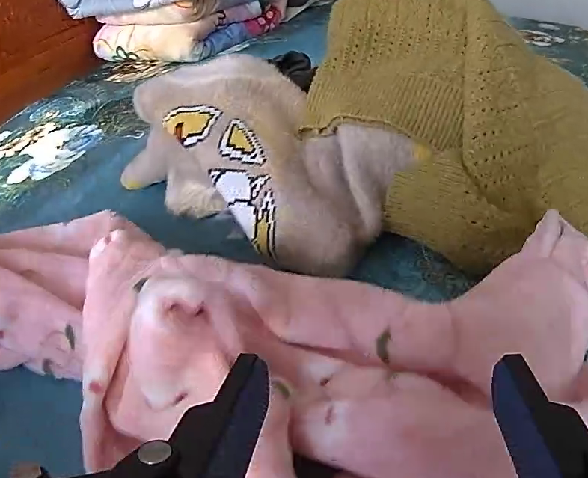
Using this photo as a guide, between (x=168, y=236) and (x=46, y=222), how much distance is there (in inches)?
7.98

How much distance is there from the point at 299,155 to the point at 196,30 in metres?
0.780

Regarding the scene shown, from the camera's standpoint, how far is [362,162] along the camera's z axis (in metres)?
0.372

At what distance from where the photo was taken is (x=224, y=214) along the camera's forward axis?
0.491 m

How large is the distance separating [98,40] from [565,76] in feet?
3.795

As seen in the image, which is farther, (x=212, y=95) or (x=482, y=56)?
(x=212, y=95)

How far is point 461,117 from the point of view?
1.194 ft

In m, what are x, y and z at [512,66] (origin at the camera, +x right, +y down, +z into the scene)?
(0.187, -0.155, 0.351)

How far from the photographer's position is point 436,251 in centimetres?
37.9

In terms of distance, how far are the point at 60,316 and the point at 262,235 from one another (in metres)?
0.171

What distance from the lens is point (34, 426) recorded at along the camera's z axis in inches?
11.41

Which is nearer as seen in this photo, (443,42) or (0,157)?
(443,42)

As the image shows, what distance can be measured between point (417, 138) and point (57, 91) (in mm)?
1003

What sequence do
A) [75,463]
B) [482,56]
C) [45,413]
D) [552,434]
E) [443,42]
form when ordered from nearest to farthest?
1. [552,434]
2. [75,463]
3. [45,413]
4. [482,56]
5. [443,42]

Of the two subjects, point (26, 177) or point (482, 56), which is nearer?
point (482, 56)

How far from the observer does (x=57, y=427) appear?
0.288 metres

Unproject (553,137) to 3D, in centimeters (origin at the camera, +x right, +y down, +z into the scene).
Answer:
(22.5, -9.2, 35.2)

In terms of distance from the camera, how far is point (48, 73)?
1025mm

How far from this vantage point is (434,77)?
0.380 meters

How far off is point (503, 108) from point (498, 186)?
69 mm

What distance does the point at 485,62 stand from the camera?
349 millimetres

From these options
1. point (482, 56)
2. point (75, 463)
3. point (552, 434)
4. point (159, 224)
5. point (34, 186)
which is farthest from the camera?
point (34, 186)

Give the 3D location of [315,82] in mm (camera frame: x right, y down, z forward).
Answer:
(18, -157, 445)
